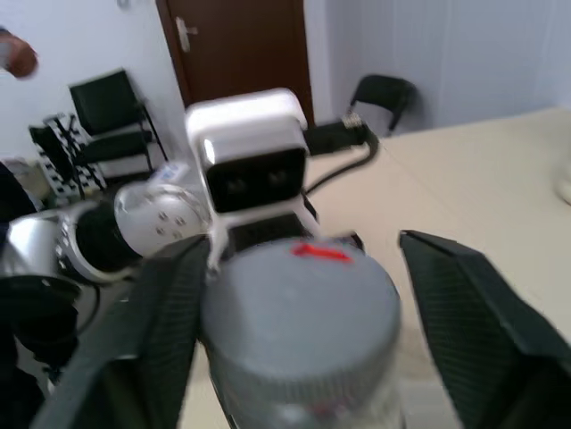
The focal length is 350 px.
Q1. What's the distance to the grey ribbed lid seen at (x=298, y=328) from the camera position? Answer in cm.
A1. 7.7 cm.

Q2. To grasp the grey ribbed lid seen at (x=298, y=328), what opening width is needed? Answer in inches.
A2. 1.8 in.

